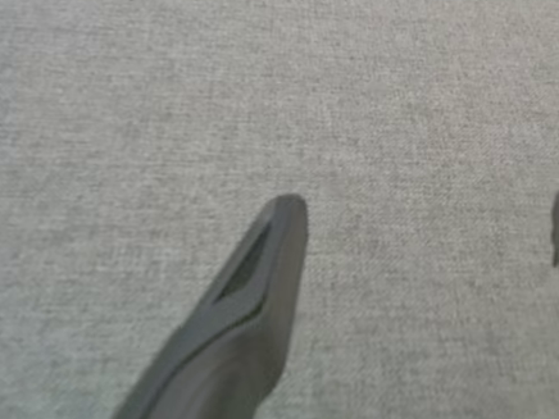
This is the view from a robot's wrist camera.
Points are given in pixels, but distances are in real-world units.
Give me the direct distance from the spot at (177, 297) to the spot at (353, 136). 0.058 metres
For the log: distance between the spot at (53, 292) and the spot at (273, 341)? 0.058 metres
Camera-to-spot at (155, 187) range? 0.144 metres
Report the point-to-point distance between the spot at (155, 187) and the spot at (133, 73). 0.040 metres
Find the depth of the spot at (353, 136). 0.155 metres
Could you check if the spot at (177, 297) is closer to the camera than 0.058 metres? no
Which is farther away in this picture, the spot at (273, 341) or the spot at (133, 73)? the spot at (133, 73)
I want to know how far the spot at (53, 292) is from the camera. 0.128 metres
